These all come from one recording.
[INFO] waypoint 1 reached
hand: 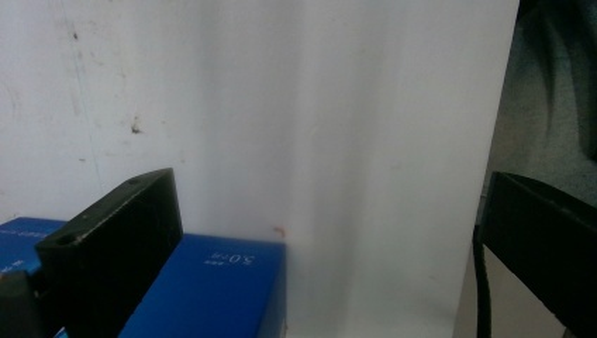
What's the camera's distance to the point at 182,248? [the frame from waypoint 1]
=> The distance from the camera to the point at 182,248 is 234 mm.
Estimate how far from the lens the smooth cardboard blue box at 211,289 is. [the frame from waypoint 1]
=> The camera sees the smooth cardboard blue box at 211,289 at a depth of 193 mm.
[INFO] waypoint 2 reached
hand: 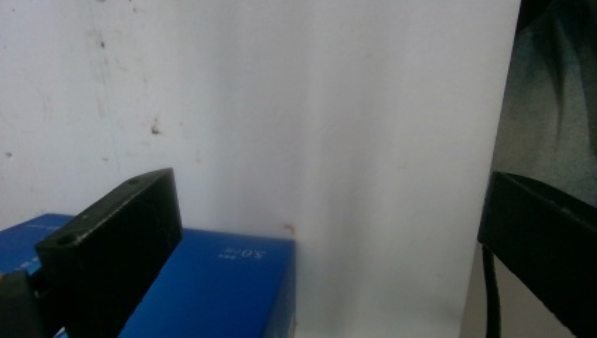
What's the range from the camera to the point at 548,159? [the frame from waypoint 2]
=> The picture puts the point at 548,159 at a depth of 291 mm.
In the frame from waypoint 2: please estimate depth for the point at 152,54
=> The camera sees the point at 152,54 at a depth of 234 mm.
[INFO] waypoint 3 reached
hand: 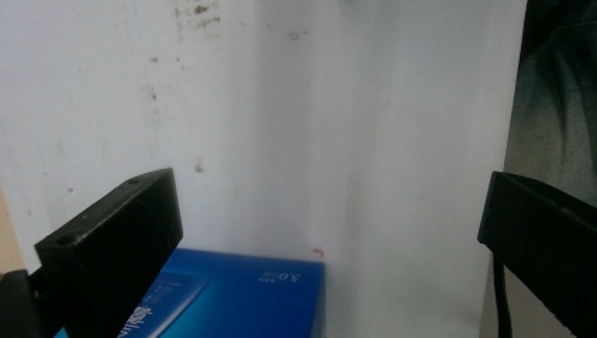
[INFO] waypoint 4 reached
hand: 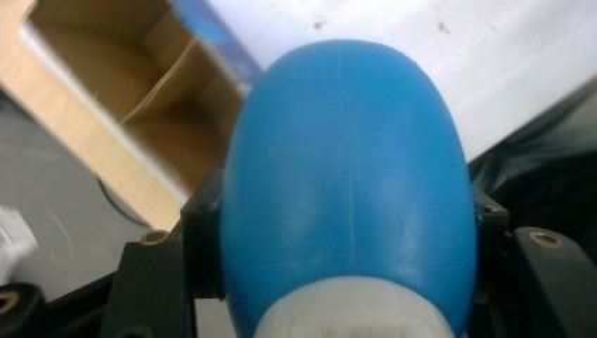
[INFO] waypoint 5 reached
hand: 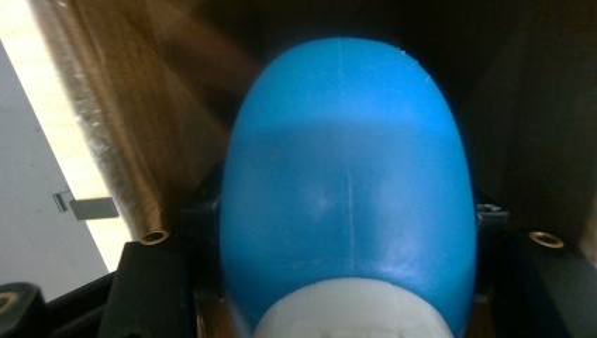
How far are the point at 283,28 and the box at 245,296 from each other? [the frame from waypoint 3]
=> Straight-line distance, the point at 283,28 to the box at 245,296: 215 mm.
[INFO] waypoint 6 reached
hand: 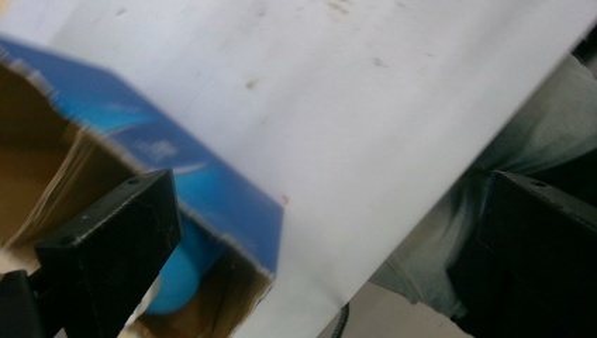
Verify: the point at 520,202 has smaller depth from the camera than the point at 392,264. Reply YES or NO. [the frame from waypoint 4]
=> NO
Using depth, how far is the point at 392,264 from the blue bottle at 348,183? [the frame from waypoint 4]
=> Between the point at 392,264 and the blue bottle at 348,183, the distance is 19 mm.
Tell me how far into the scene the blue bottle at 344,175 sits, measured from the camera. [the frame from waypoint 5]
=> Seen from the camera, the blue bottle at 344,175 lies at a depth of 66 mm.
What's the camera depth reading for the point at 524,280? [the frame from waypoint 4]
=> The camera sees the point at 524,280 at a depth of 63 mm.
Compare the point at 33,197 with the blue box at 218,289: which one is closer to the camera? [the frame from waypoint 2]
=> Of the point at 33,197 and the blue box at 218,289, the one in front from the camera's view is the blue box at 218,289.
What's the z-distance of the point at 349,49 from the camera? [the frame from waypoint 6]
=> The scene depth at the point at 349,49 is 338 mm.
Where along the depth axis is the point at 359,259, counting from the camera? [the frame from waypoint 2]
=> The depth of the point at 359,259 is 252 mm.
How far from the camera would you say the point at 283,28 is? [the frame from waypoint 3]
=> The picture puts the point at 283,28 at a depth of 241 mm.
